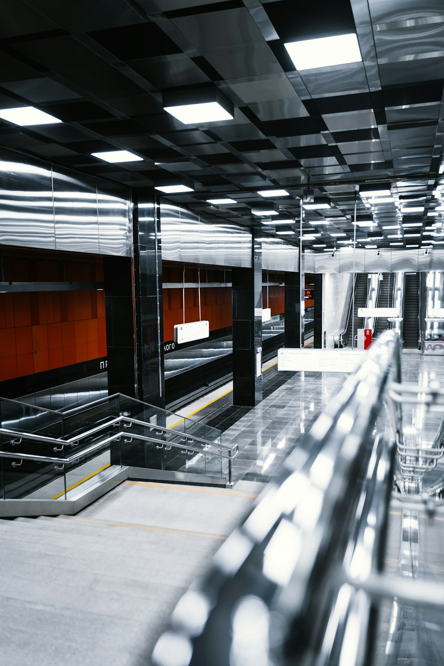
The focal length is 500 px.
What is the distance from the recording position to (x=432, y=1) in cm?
277

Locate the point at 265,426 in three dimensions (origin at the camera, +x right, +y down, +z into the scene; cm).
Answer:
(98, 210, 1127)

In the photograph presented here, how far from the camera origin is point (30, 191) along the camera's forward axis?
552 centimetres

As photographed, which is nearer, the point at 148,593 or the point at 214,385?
the point at 148,593

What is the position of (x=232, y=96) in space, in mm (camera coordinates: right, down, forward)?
(88, -1994, 4227)

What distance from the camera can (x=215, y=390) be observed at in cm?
1673

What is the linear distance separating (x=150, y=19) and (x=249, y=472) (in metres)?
7.07

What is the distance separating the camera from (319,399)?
45.7ft

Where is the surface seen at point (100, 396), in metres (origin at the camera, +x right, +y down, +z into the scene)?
(-3.32, 1.73, 13.71)

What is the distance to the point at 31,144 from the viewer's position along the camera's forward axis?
17.3ft

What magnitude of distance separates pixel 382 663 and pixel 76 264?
1268 cm

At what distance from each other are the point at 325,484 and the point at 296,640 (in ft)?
0.68

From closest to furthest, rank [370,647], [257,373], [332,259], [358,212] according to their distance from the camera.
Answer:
[370,647], [358,212], [257,373], [332,259]

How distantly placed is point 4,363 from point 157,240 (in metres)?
4.85

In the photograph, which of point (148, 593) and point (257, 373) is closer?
point (148, 593)

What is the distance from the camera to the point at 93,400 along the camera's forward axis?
13.4 metres

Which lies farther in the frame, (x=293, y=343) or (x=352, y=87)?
(x=293, y=343)

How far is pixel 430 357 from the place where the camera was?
20.0m

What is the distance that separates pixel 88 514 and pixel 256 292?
28.4 ft

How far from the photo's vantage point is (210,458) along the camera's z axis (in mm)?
8266

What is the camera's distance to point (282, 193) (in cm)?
827

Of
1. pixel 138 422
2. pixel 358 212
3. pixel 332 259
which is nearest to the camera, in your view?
pixel 138 422

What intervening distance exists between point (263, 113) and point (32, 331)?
8467mm
